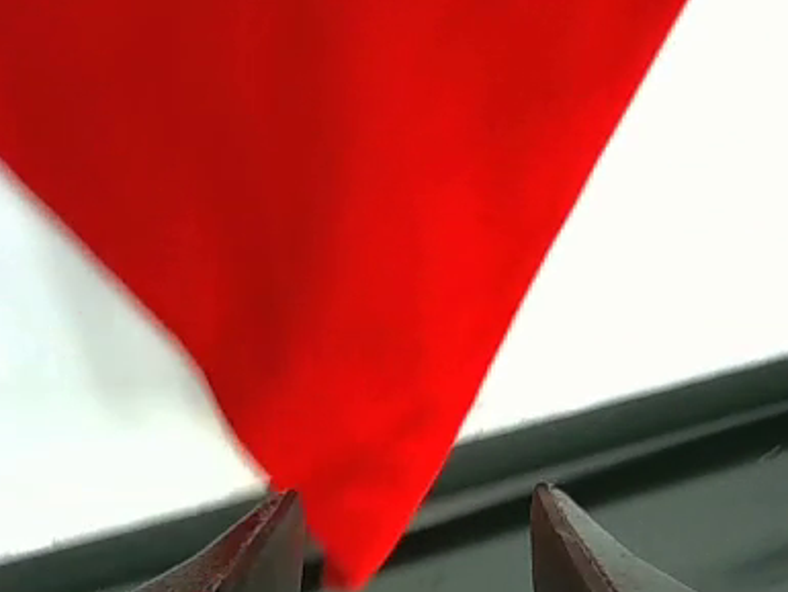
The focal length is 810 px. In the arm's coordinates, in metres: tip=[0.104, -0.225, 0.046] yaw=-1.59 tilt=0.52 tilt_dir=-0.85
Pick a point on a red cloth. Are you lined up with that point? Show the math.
Red cloth: pixel (320, 132)
Spot straight below the gripper: (352, 424)
Error right in the image ≈ -0.002 m
Error up in the image ≈ 0.061 m
Image right, in the arm's axes = (cos(yaw), sin(yaw)) = (cos(-1.59), sin(-1.59)) = (-0.019, -1.000)
Image up, in the arm's axes = (-sin(yaw), cos(yaw)) = (1.000, -0.019)
Move = error right · image right + error up · image up = -0.002 · (-0.019, -1.000) + 0.061 · (1.000, -0.019) = (0.061, 0.001) m
Target = tip + move = (0.104, -0.225) + (0.061, 0.001) = (0.165, -0.224) m
Length of the move = √(0.061² + 0.001²) = 0.061 m
Lined up (within 0.02 m)? 0.061 ≥ 0.02, so no
